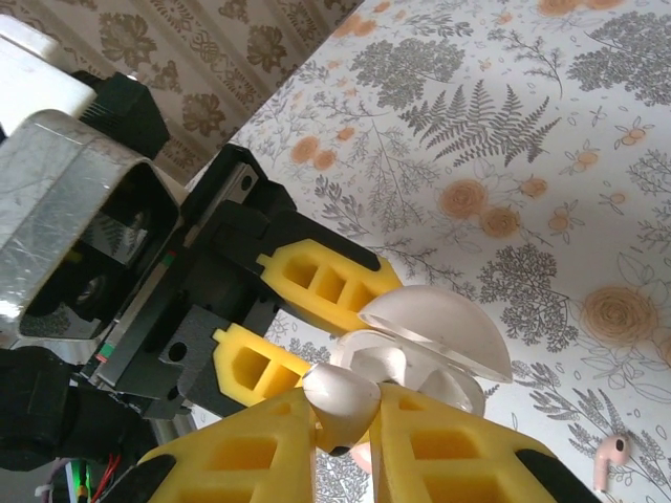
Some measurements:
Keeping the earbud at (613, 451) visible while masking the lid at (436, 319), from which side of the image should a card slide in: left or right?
left
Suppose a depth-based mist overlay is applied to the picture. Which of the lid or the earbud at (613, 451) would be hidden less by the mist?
the lid
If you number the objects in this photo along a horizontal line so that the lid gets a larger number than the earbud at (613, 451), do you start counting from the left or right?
right
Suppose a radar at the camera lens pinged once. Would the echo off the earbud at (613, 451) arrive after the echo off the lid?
yes
